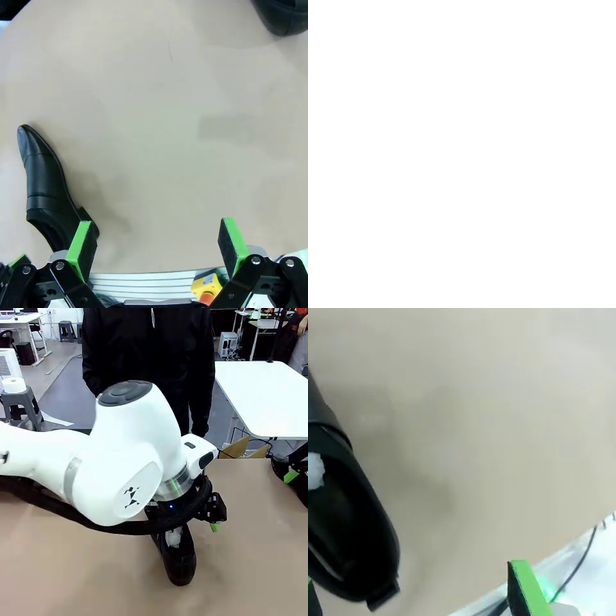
Prompt: Let me know the depth of pixel (367,390).
Response: It's 27.9 cm away.

Prompt: Could you estimate how far the tabletop at pixel (529,389) is from the camera?
Response: It's roughly 35.0 cm from the lens.

Prompt: In terms of distance from the camera, by what margin does pixel (578,534) exceed pixel (476,473)?
Response: By about 6.8 cm.

Prompt: distance camera pixel (393,478)
Response: Maybe 29.4 cm.

Prompt: Has pixel (449,403) got more than 13 cm of space between it and the camera? Answer yes or no.
Response: yes

Prompt: Of pixel (361,343) and pixel (593,470), which sits deeper in the scene?
Response: Pixel (593,470), I'd say.

Prompt: Roughly how far is the tabletop at pixel (529,389) from pixel (476,473) in the actual scene?
Response: That's roughly 10.4 cm.

Prompt: Work out how far pixel (449,403) is from pixel (361,343).
Response: Approximately 9.5 cm.

